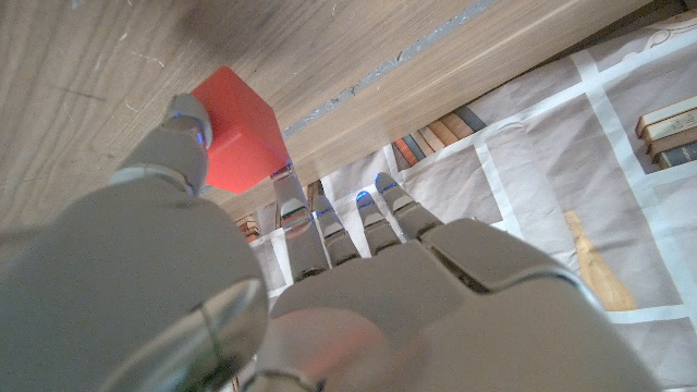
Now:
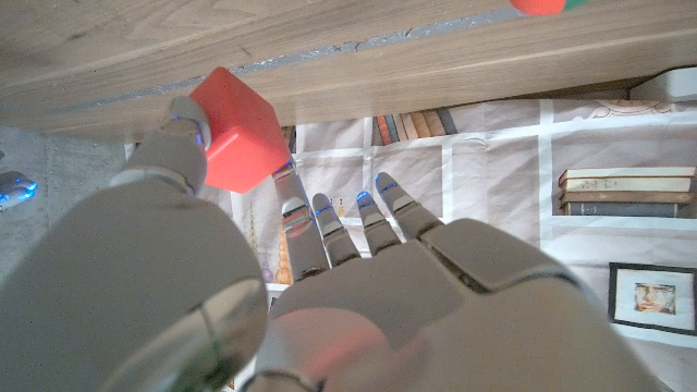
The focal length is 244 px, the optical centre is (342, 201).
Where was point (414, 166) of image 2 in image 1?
[450, 176]
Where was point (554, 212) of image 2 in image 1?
[648, 170]
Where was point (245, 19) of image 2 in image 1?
hidden
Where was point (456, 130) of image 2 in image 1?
[484, 123]
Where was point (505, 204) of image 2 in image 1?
[575, 181]
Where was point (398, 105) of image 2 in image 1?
[413, 122]
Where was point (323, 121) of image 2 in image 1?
[345, 165]
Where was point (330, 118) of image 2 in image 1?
[350, 160]
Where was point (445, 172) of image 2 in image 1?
[488, 171]
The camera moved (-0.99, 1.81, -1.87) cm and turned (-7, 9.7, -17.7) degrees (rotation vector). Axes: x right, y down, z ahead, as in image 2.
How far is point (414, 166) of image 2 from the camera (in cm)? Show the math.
Same point in image 1: (450, 176)
Lens distortion: small
Corrected for the turn = (450, 176) rotated by (7, -9.7, 17.7) degrees = (412, 175)
Shift in y = 175 - 166 = 9 px, too small to triangulate
Depth ~ 50.6 cm
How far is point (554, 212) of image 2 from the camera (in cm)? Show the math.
Same point in image 1: (648, 170)
Lens distortion: small
Corrected for the turn = (648, 170) rotated by (7, -9.7, 17.7) degrees = (560, 221)
Shift in y = 221 - 212 = 9 px, too small to triangulate
Depth ~ 41.8 cm
